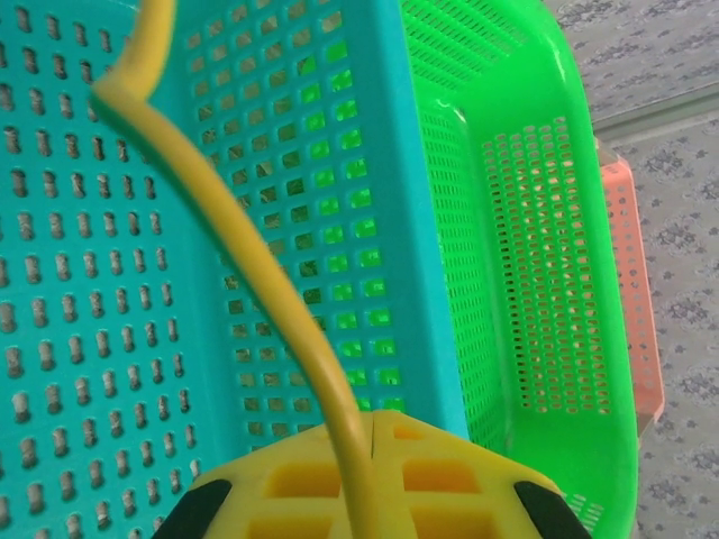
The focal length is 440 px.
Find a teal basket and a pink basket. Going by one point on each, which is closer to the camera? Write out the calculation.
Teal basket: at (371, 129), depth ≈ 15.0 cm
Pink basket: at (618, 179), depth ≈ 53.4 cm
Depths: 15.0 < 53.4
Closer to the camera: teal basket
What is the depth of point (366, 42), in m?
0.151
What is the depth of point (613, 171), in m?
0.521
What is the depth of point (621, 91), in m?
0.590
